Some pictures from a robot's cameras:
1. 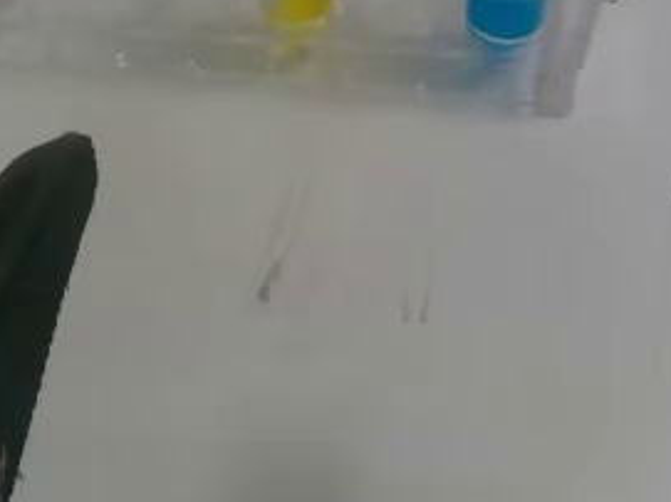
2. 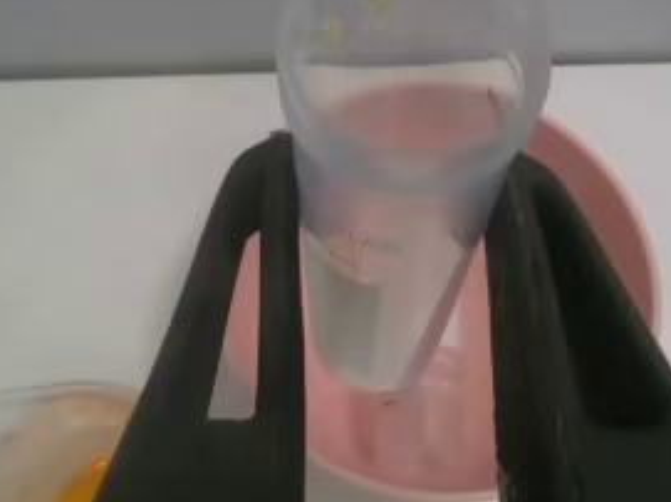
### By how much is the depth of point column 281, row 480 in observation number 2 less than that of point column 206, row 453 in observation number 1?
17.5 cm

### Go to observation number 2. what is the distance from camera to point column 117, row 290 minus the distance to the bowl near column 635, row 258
approximately 6.1 cm

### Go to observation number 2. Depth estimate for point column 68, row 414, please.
approximately 31.8 cm

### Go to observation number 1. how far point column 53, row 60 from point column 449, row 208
approximately 17.2 cm

